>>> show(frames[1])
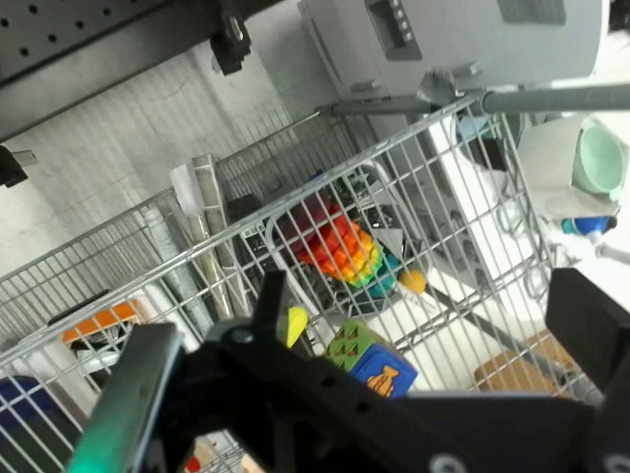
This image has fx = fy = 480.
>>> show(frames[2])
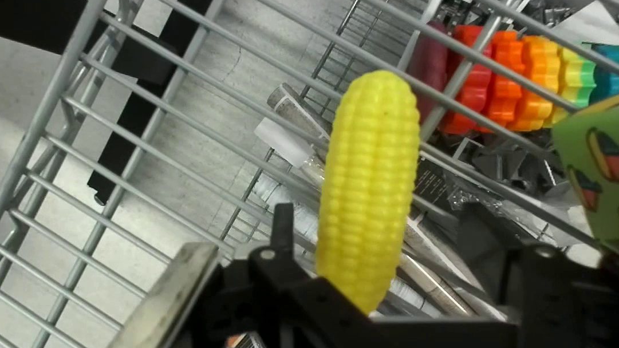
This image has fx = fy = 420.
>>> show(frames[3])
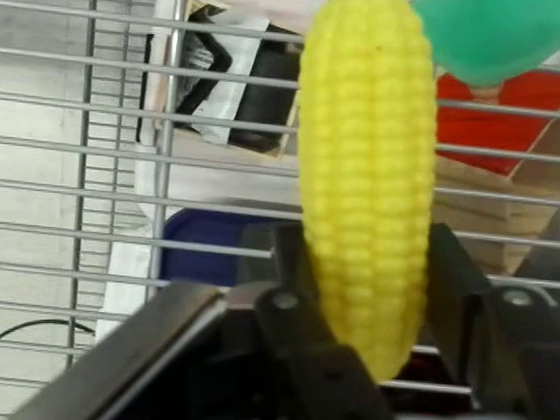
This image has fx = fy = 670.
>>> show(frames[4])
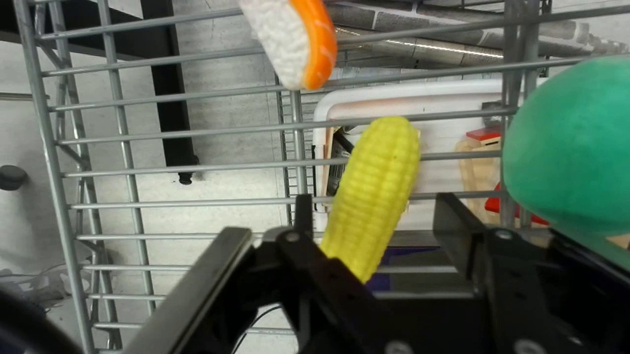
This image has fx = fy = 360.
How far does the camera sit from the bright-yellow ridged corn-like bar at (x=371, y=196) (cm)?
15.2 cm
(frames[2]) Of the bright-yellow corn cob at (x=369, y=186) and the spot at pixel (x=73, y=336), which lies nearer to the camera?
the bright-yellow corn cob at (x=369, y=186)
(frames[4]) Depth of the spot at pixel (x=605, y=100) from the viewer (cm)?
11.3 cm
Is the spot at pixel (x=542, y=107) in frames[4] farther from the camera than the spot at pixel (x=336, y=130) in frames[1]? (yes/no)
no
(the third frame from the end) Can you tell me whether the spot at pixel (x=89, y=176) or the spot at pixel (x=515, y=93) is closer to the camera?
the spot at pixel (x=515, y=93)
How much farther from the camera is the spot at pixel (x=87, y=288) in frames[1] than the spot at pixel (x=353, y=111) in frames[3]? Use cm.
98.2 cm
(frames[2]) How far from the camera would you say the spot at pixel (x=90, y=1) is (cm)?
18.5 cm
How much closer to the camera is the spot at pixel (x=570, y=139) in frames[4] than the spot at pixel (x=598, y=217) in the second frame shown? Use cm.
3.1 cm
